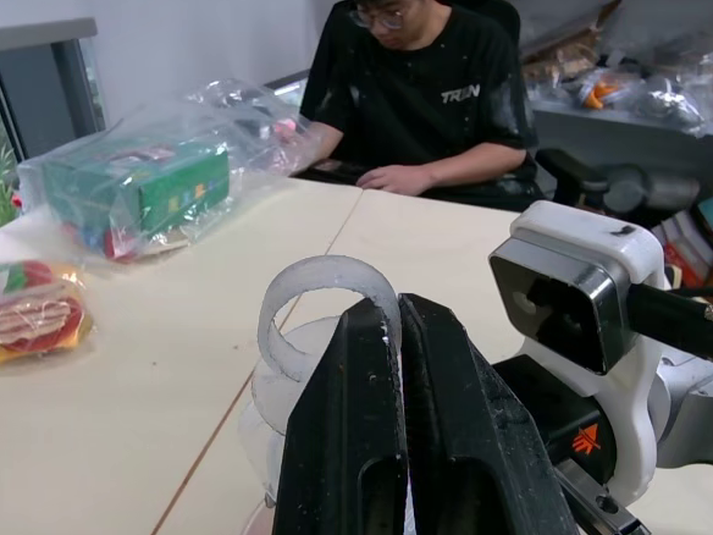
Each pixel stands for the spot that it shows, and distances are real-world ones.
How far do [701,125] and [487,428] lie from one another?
155.8 centimetres

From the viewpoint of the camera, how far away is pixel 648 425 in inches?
6.54

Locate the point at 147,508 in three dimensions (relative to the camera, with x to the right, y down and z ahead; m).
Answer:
(-0.126, 0.146, 0.281)

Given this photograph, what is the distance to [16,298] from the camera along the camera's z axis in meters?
0.389

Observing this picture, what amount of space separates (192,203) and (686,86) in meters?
1.386

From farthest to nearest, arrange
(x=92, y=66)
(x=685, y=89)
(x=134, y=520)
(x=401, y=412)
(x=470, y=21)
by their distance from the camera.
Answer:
(x=685, y=89) > (x=470, y=21) > (x=92, y=66) > (x=134, y=520) > (x=401, y=412)

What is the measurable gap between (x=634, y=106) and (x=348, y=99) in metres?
0.842

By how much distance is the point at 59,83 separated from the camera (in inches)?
33.23

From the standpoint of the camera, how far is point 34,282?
1.341ft

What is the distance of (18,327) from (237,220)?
10.94 inches

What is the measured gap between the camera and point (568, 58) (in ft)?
4.693

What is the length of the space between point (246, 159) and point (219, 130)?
5.0 cm

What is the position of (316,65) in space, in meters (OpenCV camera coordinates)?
(-0.098, -0.500, 1.189)

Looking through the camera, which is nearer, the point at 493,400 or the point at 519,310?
the point at 493,400

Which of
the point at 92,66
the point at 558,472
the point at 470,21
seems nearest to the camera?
the point at 558,472

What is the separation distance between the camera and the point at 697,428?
0.200m

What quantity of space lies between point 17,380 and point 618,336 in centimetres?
40.6

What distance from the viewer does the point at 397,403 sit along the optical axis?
65 mm

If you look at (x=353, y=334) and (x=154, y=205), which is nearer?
(x=353, y=334)

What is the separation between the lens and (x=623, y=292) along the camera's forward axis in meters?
0.138

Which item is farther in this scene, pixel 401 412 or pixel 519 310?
pixel 519 310

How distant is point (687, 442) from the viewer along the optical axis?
203mm

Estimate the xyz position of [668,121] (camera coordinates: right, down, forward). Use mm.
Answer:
(847, -397, 1317)
